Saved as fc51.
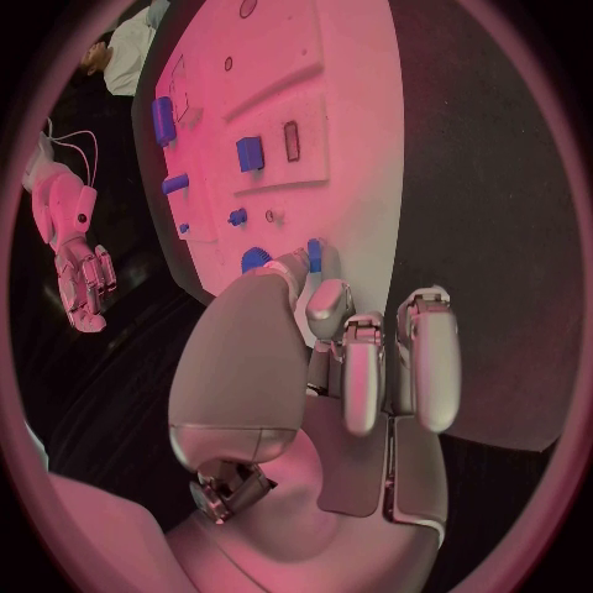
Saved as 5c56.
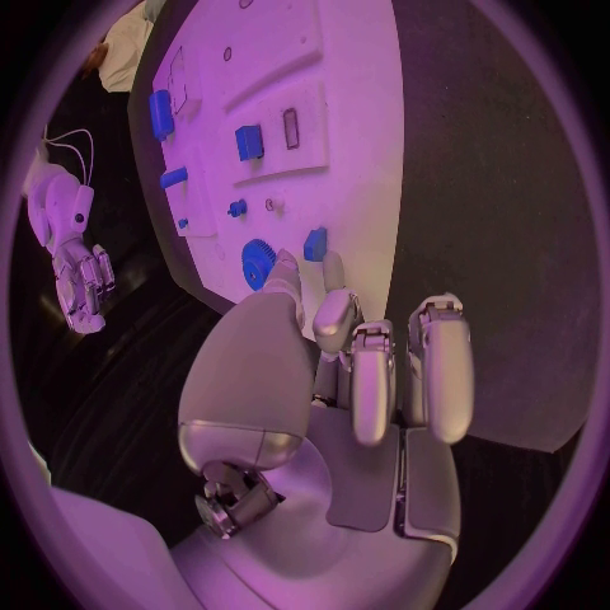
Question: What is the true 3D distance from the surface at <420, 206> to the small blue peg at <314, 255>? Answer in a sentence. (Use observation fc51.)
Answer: From the surface at <420, 206> to the small blue peg at <314, 255> it is 0.083 meters.

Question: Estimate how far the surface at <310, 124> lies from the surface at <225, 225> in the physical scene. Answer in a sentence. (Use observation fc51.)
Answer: The distance of the surface at <225, 225> from the surface at <310, 124> is about 0.157 meters.

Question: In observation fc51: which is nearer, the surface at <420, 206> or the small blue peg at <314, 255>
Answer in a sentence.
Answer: From the camera's viewpoint, the closer of the surface at <420, 206> and the small blue peg at <314, 255> is the surface at <420, 206>.

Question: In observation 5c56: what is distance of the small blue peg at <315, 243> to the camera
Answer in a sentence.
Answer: The distance from the camera to the small blue peg at <315, 243> comes out to 0.130 meters.

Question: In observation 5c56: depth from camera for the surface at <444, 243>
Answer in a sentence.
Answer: The surface at <444, 243> is at a depth of 0.098 meters.

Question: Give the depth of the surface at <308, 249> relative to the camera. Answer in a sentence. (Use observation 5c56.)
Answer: The depth of the surface at <308, 249> is 0.130 meters.

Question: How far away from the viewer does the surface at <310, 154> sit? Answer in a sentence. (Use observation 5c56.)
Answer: The estimated depth of the surface at <310, 154> from the camera is 0.109 meters.

